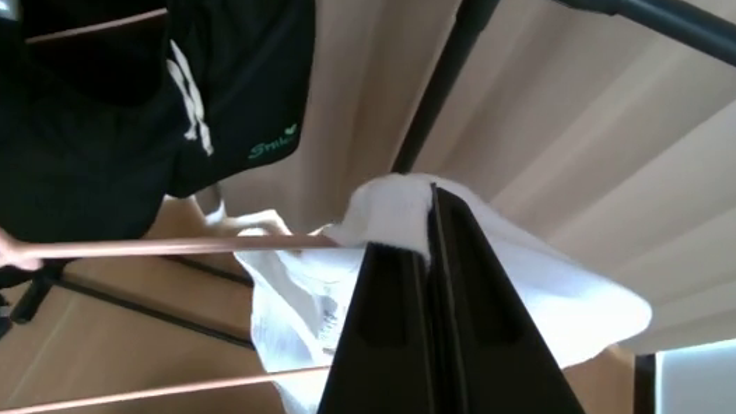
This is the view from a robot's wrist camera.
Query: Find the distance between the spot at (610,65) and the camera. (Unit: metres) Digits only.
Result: 0.60
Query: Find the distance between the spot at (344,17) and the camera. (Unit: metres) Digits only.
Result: 0.69
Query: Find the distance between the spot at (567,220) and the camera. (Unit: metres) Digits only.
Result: 0.93
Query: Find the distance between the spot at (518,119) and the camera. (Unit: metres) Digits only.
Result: 0.76
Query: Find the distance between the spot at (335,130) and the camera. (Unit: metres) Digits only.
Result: 0.96
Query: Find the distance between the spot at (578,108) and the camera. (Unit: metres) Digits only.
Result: 0.67
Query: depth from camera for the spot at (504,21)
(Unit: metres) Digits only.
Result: 0.62
